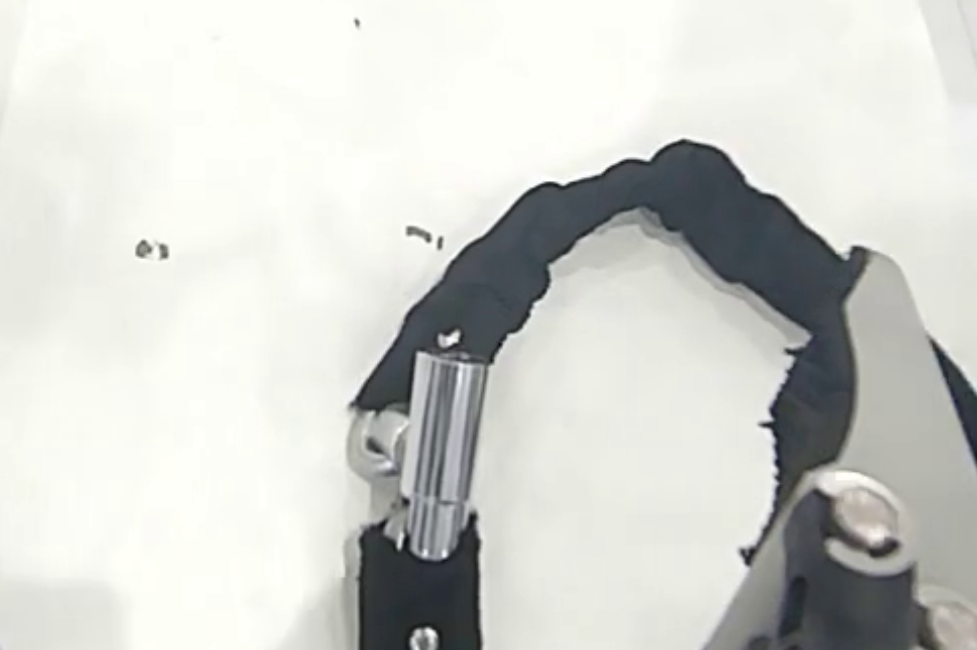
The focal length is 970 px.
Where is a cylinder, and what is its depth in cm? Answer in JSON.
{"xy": [441, 455], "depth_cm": 22.9}
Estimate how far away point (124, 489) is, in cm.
24.5
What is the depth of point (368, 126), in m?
0.305
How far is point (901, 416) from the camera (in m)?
0.096
